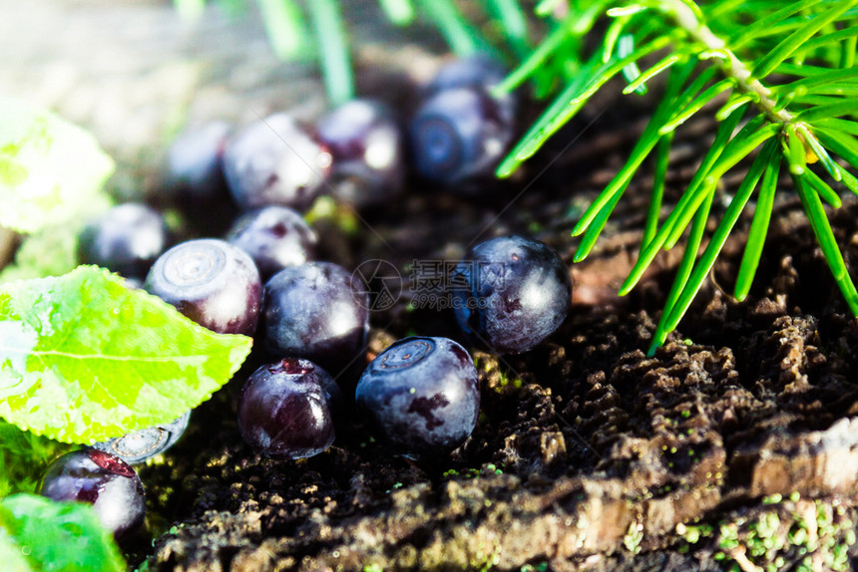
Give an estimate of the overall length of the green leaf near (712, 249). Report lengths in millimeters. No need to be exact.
About 17mm.
